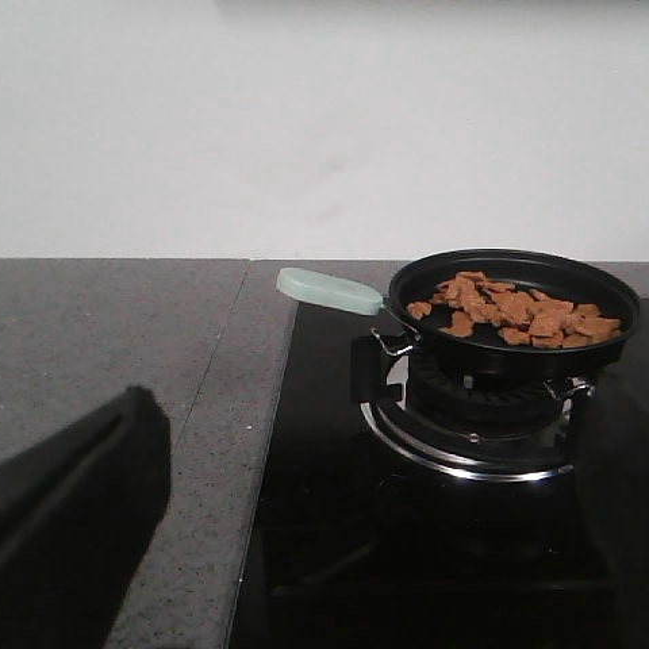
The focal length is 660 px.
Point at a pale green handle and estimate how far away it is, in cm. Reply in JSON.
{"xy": [311, 287], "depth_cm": 37.3}
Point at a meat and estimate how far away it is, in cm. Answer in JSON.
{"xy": [533, 318], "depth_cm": 43.4}
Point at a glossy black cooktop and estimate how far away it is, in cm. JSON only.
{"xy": [377, 550], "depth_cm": 35.1}
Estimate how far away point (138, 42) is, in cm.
61.4
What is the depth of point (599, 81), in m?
0.644
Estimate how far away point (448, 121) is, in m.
0.656
